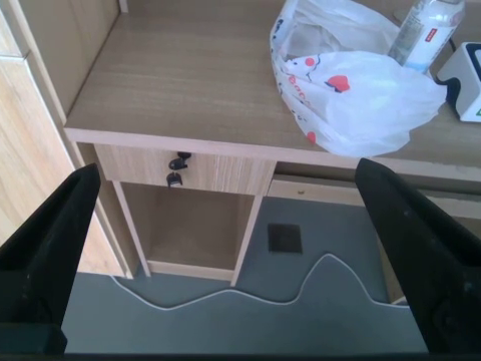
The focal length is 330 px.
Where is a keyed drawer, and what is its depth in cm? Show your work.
Position in the image: (218, 173)
Opposite edges: (101, 161), (269, 178)
Apparent size = sqrt((269 - 101)**2 + (178 - 161)**2) = 169 px
True size ~ 28.2 cm
Distance from the camera = focal length * true size / apparent size = 330 * 28.2 / 169 = 55.1 cm
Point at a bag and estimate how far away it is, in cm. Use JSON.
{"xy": [359, 99], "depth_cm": 39.2}
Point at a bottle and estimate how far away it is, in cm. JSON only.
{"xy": [434, 18], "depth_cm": 38.4}
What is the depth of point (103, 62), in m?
0.568
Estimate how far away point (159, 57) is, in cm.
57.9
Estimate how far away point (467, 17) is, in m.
0.695
